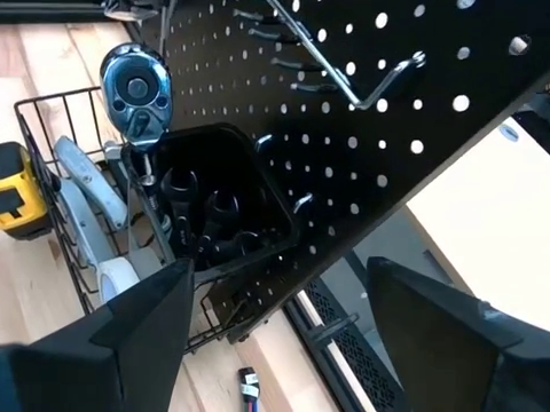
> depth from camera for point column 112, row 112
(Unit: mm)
179 mm
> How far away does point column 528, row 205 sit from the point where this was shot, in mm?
1104 mm
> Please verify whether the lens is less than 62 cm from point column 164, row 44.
Yes
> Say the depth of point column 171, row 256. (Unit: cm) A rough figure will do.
19 cm
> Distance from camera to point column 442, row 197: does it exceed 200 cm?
No
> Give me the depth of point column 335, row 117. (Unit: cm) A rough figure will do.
19 cm
